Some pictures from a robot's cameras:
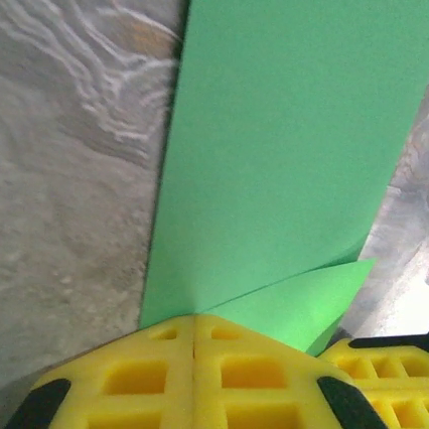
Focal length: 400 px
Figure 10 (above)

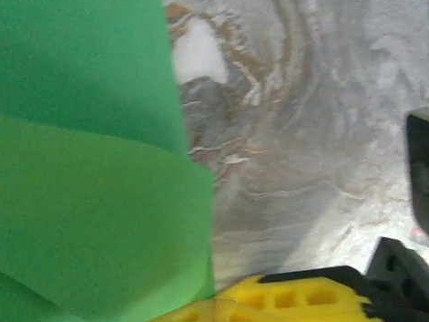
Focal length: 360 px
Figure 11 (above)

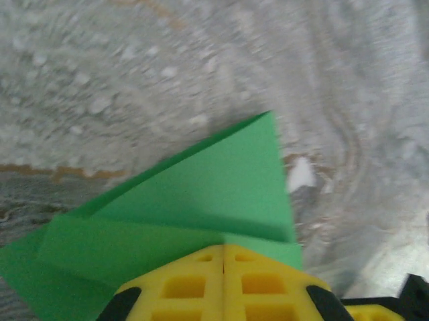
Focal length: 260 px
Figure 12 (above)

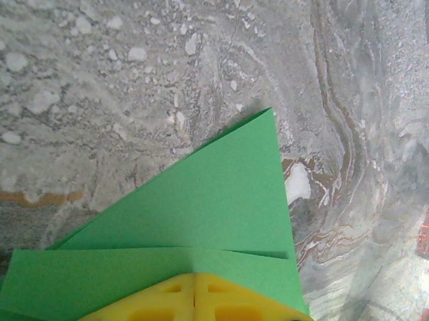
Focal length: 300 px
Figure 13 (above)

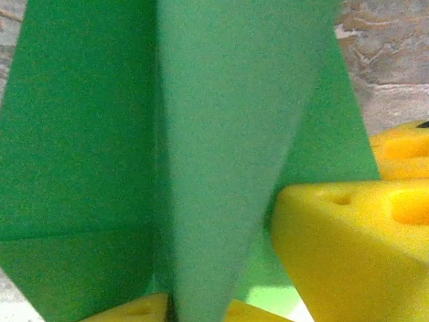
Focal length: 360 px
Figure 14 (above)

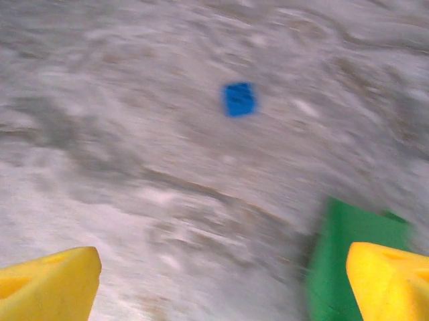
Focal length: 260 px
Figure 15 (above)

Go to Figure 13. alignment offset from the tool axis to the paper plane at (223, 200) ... 0.9 centimetres right; 2.6 centimetres up.
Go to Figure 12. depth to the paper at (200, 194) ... 9.2 centimetres.
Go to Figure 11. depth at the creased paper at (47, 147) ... 7.5 centimetres.
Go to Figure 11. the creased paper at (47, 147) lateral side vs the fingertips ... Left.
